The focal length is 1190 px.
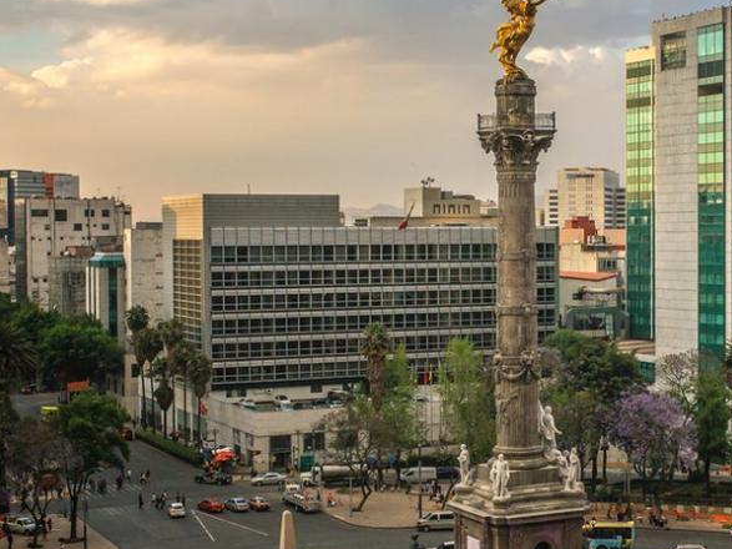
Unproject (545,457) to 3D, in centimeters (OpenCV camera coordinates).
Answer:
(887, 902, 5909)

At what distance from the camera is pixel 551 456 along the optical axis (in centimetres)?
5931

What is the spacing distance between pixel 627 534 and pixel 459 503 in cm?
2265

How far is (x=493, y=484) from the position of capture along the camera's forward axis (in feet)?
189

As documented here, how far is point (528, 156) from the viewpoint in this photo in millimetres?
59316

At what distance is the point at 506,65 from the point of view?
60.0 metres

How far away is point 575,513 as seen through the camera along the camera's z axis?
57591 millimetres

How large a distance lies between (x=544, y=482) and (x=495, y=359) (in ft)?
21.0

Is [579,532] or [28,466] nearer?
[579,532]

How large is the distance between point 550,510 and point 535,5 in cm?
2446

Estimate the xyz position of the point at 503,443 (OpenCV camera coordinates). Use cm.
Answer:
(673, 828, 5868)

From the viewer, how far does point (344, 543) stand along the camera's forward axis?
263 ft

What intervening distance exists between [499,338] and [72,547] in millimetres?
36155

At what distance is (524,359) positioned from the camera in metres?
58.7

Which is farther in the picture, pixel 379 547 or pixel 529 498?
pixel 379 547

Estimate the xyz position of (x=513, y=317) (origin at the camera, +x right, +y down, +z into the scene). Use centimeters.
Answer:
(724, 211, 5873)

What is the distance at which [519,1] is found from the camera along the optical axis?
5850cm

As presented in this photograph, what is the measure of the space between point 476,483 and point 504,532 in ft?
12.2

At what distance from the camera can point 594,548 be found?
251 feet

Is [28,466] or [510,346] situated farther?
[28,466]

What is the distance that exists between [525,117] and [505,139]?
1.72 metres
